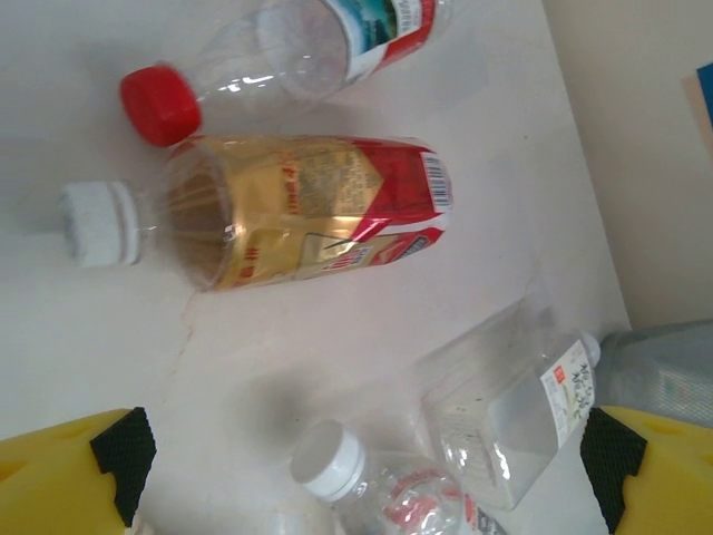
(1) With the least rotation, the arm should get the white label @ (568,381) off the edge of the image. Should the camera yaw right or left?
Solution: left
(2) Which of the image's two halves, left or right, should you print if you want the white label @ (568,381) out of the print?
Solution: left
